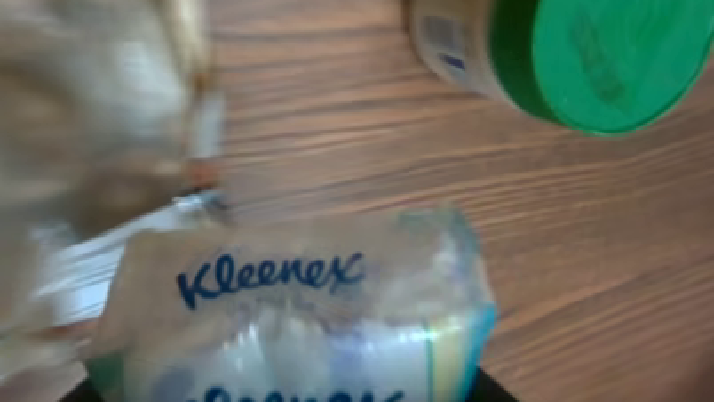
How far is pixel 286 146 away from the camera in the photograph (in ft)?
0.788

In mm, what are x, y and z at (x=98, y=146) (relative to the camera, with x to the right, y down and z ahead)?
(-88, -18, 188)

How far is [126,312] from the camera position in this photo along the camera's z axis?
0.232ft

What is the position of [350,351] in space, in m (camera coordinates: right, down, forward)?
(-0.001, 0.018, 0.069)

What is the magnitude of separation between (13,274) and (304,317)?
0.151m

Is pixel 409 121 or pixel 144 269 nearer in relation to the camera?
pixel 144 269

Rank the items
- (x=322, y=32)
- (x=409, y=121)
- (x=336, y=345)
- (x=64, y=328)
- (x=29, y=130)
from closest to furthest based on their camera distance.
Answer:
(x=336, y=345) < (x=29, y=130) < (x=64, y=328) < (x=322, y=32) < (x=409, y=121)

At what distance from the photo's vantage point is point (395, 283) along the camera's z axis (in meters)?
0.074

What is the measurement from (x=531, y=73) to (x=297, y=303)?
124 mm

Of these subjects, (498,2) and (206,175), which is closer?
(498,2)

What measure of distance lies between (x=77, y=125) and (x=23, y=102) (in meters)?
0.018

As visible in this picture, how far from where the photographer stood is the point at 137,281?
7.4 cm

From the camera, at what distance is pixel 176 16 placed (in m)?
0.200

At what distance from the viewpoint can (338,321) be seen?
7.0cm

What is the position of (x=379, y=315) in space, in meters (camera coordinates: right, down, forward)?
(0.002, 0.014, 0.071)

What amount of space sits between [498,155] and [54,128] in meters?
0.193

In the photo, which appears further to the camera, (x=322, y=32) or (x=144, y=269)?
(x=322, y=32)

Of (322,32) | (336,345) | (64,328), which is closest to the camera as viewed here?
(336,345)

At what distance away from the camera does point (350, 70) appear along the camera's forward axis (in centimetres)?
23.8

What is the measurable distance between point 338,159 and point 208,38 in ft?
0.247

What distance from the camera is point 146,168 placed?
0.202 m

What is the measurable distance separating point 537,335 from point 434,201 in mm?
110

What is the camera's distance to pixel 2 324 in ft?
0.597
